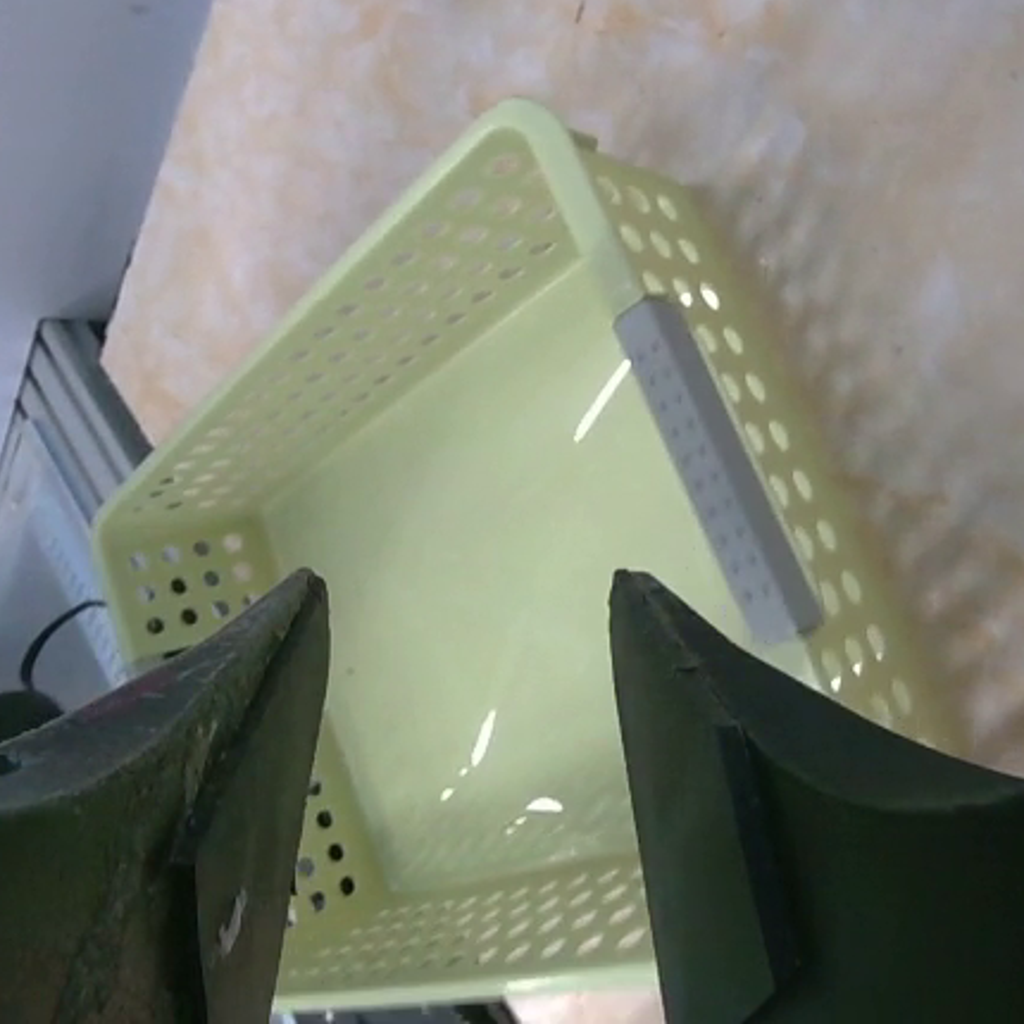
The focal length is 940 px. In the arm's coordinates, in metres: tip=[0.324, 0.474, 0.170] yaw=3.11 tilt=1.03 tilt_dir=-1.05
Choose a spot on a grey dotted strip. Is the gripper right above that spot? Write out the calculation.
Grey dotted strip: at (775, 596)
Going straight down, the gripper lands at: (800, 518)
Offset right in the image ≈ 0.017 m, ignoring height (the point only appears left of the landing spot because of the viewpoint)
Offset up in the image ≈ -0.009 m
Image right, in the arm's axes = (cos(yaw), sin(yaw)) = (cos(3.11), sin(3.11)) = (-1.000, 0.032)
Image up, in the arm's axes = (-sin(yaw), cos(yaw)) = (-0.032, -1.000)
Move = offset right × image right + offset up × image up = 0.017 × (-1.000, 0.032) + (-0.009) × (-0.032, -1.000) = (-0.017, 0.010) m
New position = tip + move = (0.324, 0.474) + (-0.017, 0.010) = (0.307, 0.484) m
Distance to move = √((-0.017)² + 0.010²) = 0.01972 m
Lined up (within 0.02 m)? 0.01972 < 0.02, so yes
